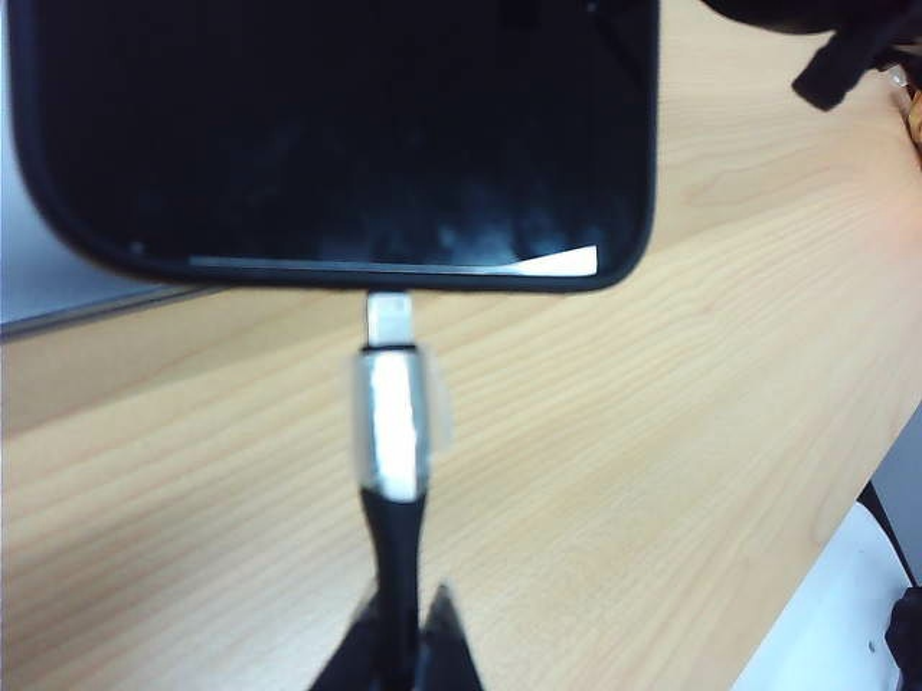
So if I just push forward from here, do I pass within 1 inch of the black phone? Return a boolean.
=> False
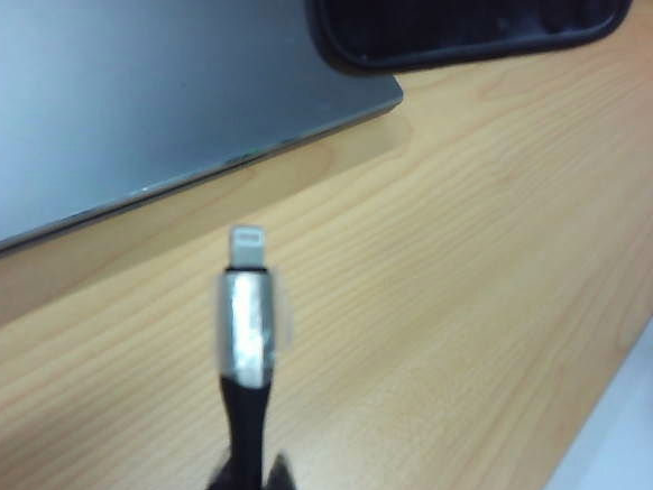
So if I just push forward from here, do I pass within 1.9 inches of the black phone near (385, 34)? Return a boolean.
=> False
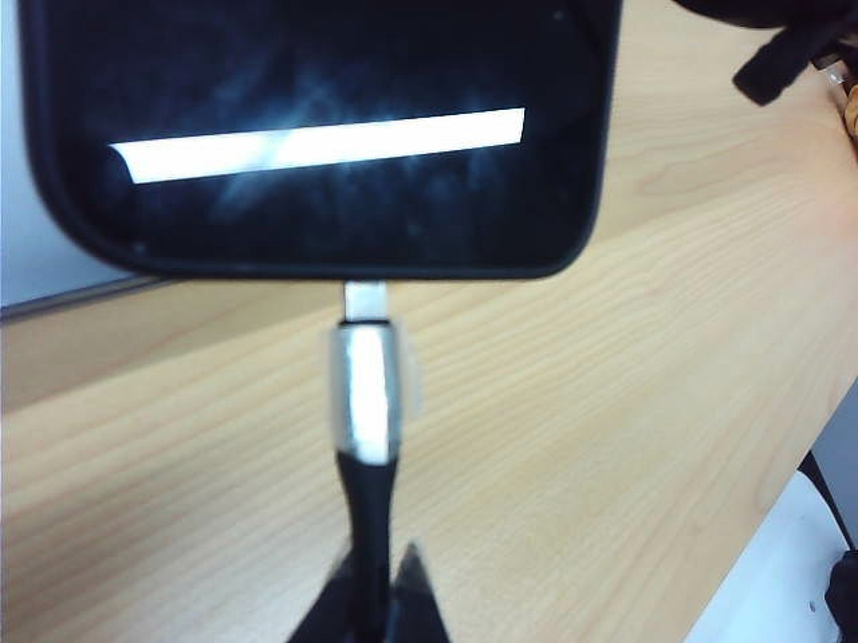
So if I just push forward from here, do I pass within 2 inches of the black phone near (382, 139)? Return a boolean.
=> False
